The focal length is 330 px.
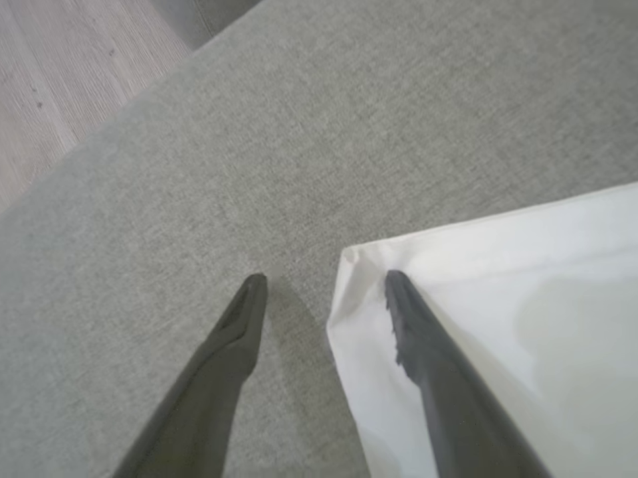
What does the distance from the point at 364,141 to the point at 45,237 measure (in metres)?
0.129

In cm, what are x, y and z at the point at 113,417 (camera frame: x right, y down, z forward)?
(-7.2, 6.3, 11.0)

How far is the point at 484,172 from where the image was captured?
0.314 feet

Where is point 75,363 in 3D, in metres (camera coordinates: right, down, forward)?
(-0.088, 0.045, 0.114)

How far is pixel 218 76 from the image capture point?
0.393 feet

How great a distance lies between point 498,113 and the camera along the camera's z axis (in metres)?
0.097

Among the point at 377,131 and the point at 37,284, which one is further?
the point at 37,284

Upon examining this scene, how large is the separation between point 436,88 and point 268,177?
0.059 meters

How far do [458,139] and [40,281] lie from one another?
0.160 m

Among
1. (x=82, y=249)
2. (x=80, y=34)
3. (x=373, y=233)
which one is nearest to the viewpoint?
(x=373, y=233)

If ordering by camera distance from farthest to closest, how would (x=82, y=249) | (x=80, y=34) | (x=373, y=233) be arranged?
(x=80, y=34) → (x=82, y=249) → (x=373, y=233)

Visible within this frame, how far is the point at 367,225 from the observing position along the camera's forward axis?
0.100 m

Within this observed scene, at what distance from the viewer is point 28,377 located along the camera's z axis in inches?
4.66

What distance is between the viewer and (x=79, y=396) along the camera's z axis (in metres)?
0.113

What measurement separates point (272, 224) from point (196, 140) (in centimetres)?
4.3

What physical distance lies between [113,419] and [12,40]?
2.563 feet

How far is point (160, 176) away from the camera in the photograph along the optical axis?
0.390 ft

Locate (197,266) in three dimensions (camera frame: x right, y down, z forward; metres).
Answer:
(-0.041, 0.009, 0.110)

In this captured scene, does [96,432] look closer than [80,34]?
Yes

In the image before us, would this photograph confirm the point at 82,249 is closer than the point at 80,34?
Yes

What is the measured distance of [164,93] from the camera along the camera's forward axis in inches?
4.89

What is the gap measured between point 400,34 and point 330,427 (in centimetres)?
12.9

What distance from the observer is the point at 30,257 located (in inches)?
5.05
